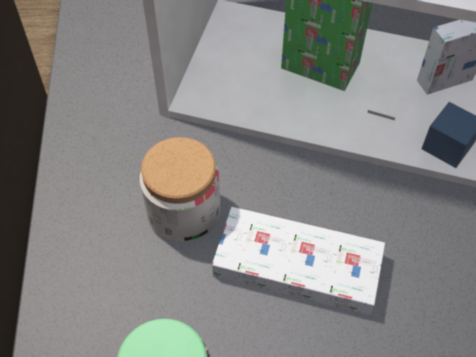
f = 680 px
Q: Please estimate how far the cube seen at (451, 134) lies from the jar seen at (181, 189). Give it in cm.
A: 32.6 centimeters
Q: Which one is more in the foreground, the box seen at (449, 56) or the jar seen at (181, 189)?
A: the jar
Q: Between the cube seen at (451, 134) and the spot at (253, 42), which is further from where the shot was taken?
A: the spot at (253, 42)
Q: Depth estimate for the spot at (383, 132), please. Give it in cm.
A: 86.4 centimeters
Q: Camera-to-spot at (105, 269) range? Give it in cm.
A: 77.0 centimeters
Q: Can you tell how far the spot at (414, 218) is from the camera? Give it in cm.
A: 80.8 centimeters
